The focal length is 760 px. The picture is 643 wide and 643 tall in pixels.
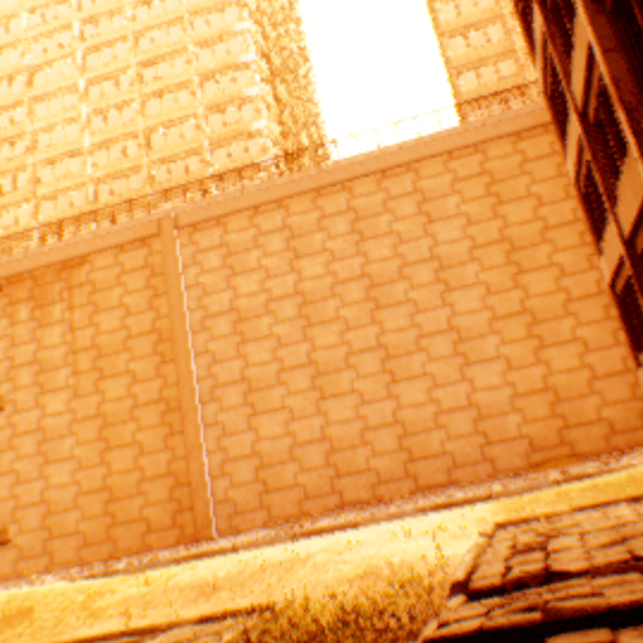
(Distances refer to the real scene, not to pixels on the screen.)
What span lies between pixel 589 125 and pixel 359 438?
2821cm

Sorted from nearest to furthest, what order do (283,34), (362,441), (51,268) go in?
(362,441) < (51,268) < (283,34)

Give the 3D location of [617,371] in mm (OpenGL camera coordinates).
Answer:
(14860, -2146, -39357)

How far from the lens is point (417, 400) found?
41909 mm

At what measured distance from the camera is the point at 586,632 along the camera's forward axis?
10757 mm

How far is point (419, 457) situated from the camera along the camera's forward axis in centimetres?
4154

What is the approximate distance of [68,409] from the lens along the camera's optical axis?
47.4 m

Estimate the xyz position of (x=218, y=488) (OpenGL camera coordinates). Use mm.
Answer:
(-5536, -8512, -44287)

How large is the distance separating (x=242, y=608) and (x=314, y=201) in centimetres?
2622

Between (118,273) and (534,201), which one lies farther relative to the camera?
(118,273)

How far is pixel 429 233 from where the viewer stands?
140 feet

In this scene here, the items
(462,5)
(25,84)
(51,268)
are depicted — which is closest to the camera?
(51,268)

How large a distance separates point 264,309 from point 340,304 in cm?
455

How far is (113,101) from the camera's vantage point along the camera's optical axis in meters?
60.5

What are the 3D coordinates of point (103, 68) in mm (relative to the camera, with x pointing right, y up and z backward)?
(-18207, 21353, -61246)

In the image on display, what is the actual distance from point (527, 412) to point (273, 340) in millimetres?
14203

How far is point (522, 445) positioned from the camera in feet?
132

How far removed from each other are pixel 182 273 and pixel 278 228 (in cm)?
648

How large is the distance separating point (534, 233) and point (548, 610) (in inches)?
1273

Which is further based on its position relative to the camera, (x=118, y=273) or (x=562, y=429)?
(x=118, y=273)

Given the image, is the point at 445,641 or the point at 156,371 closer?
the point at 445,641

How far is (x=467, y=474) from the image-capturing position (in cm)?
4082

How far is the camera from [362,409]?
42.6 meters
